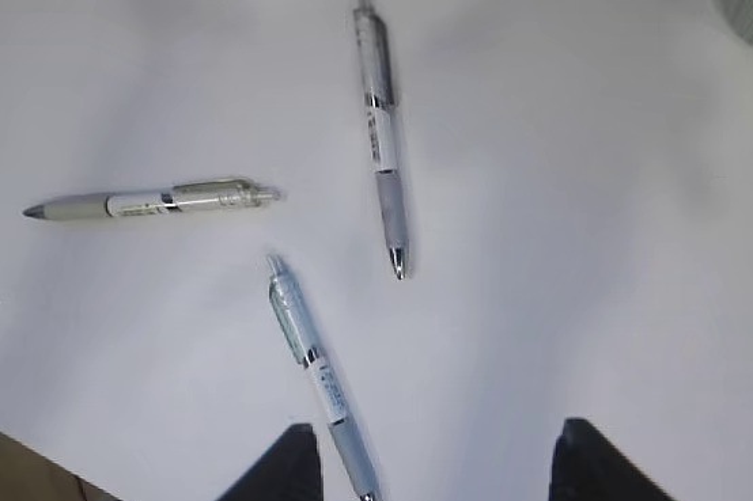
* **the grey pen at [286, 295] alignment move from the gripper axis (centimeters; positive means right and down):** -7, 7
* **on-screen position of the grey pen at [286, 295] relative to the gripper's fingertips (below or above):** above
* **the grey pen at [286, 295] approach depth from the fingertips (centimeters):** 22
